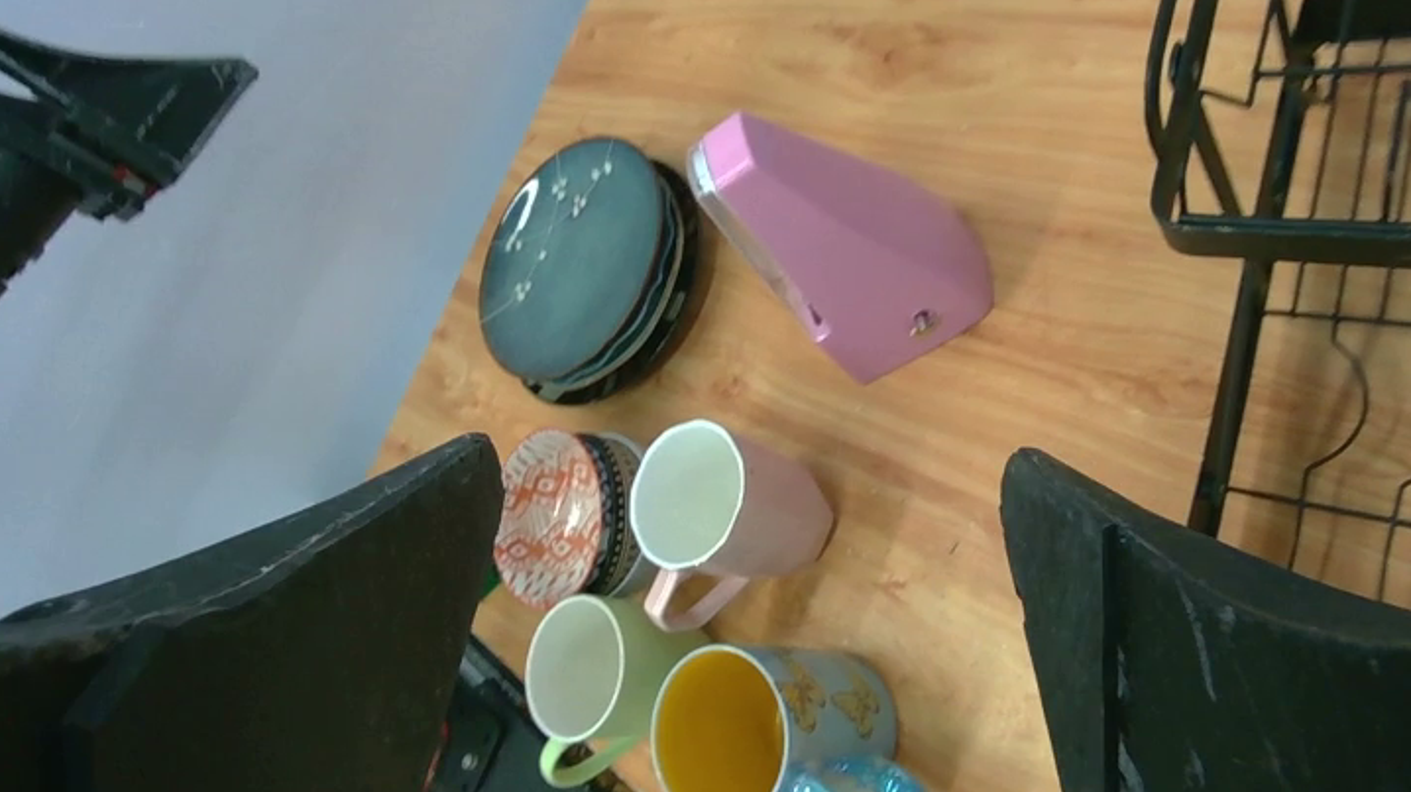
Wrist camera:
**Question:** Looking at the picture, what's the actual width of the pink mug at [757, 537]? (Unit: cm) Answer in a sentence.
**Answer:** A grasp on the pink mug at [757, 537] requires a jaw opening of about 10.4 centimetres.

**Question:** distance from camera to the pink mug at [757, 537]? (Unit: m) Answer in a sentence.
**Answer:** From where the picture was taken, the pink mug at [757, 537] is about 0.466 metres away.

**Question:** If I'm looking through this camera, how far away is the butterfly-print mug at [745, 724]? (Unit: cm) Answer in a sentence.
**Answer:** The camera is separated from the butterfly-print mug at [745, 724] by 46.2 centimetres.

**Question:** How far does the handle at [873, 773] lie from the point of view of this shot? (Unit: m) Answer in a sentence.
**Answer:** The camera is separated from the handle at [873, 773] by 0.430 metres.

